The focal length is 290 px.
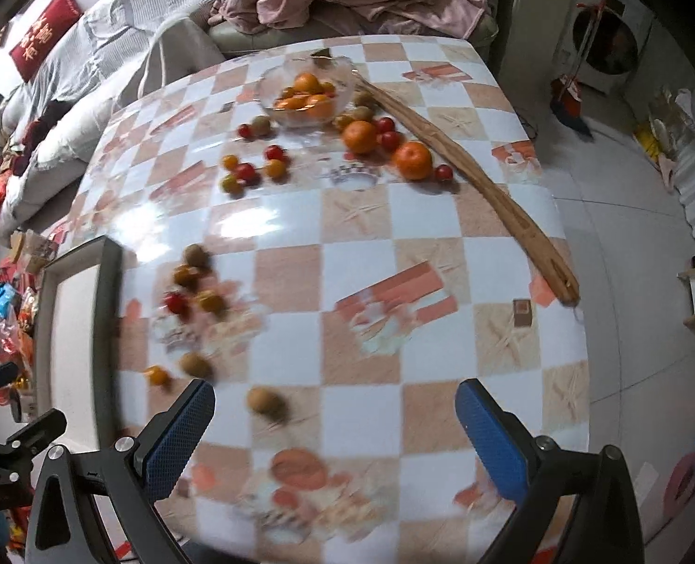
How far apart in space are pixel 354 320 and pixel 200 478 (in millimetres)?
221

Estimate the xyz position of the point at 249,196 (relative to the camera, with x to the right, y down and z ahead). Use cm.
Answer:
(-10.5, -9.5, 29.0)

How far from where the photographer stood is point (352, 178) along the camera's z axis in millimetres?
282

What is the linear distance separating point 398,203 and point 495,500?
29.4 centimetres

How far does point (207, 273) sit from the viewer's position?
269 millimetres

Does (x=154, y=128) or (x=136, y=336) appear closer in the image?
(x=136, y=336)

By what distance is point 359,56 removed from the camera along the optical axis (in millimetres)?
351

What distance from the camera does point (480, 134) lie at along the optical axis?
0.284 metres

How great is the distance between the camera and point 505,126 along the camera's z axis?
284mm

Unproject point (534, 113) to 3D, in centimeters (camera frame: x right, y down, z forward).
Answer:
(89.7, -81.7, 98.1)

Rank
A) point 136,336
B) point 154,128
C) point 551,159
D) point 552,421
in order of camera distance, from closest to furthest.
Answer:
point 552,421, point 136,336, point 154,128, point 551,159

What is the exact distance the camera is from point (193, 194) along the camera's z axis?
30.4 centimetres

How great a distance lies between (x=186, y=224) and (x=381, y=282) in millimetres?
231

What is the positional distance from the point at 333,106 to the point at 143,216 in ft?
0.913

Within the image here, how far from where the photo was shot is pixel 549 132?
0.943 meters

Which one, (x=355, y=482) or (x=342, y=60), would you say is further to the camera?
(x=342, y=60)

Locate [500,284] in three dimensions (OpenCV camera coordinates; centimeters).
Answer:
(13.8, 0.1, 23.3)

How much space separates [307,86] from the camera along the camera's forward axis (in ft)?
0.987

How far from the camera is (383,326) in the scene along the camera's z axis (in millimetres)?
235

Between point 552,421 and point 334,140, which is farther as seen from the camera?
point 334,140

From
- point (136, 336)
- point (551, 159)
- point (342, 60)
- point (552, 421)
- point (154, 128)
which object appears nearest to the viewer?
point (552, 421)

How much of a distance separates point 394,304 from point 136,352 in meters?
0.284

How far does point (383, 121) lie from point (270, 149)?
12.7 cm
